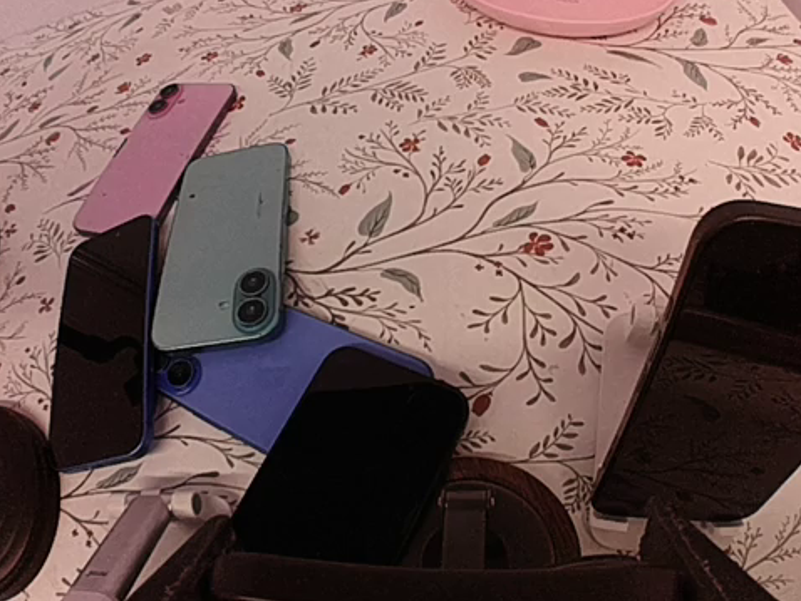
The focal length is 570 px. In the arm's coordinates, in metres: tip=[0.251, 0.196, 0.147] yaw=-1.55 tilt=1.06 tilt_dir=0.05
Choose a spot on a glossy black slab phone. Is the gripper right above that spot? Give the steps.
Glossy black slab phone: at (352, 472)
Spot straight below the gripper: (468, 584)
Error right in the image ≈ -0.045 m
Error up in the image ≈ 0.046 m
Image right, in the arm's axes = (cos(yaw), sin(yaw)) = (cos(-1.55), sin(-1.55)) = (0.021, -1.000)
Image up, in the arm's axes = (-sin(yaw), cos(yaw)) = (1.000, 0.021)
Move = error right · image right + error up · image up = -0.045 · (0.021, -1.000) + 0.046 · (1.000, 0.021) = (0.045, 0.046) m
Target = tip + move = (0.251, 0.196) + (0.045, 0.046) = (0.296, 0.242) m
Length of the move = √(0.045² + 0.046²) = 0.064 m
Lined up (within 0.02 m)? 0.064 ≥ 0.02, so no
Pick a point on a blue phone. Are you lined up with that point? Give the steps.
Blue phone: at (247, 385)
Spot straight below the gripper: (468, 584)
Error right in the image ≈ -0.100 m
Error up in the image ≈ 0.089 m
Image right, in the arm's axes = (cos(yaw), sin(yaw)) = (cos(-1.55), sin(-1.55)) = (0.021, -1.000)
Image up, in the arm's axes = (-sin(yaw), cos(yaw)) = (1.000, 0.021)
Move = error right · image right + error up · image up = -0.100 · (0.021, -1.000) + 0.089 · (1.000, 0.021) = (0.087, 0.102) m
Target = tip + move = (0.251, 0.196) + (0.087, 0.102) = (0.338, 0.298) m
Length of the move = √(0.087² + 0.102²) = 0.134 m
Lined up (within 0.02 m)? 0.134 ≥ 0.02, so no
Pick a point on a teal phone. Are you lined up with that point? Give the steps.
Teal phone: at (222, 283)
Spot straight below the gripper: (468, 584)
Error right in the image ≈ -0.120 m
Error up in the image ≈ 0.143 m
Image right, in the arm's axes = (cos(yaw), sin(yaw)) = (cos(-1.55), sin(-1.55)) = (0.021, -1.000)
Image up, in the arm's axes = (-sin(yaw), cos(yaw)) = (1.000, 0.021)
Move = error right · image right + error up · image up = -0.120 · (0.021, -1.000) + 0.143 · (1.000, 0.021) = (0.140, 0.123) m
Target = tip + move = (0.251, 0.196) + (0.140, 0.123) = (0.391, 0.319) m
Length of the move = √(0.140² + 0.123²) = 0.186 m
Lined up (within 0.02 m)? 0.186 ≥ 0.02, so no
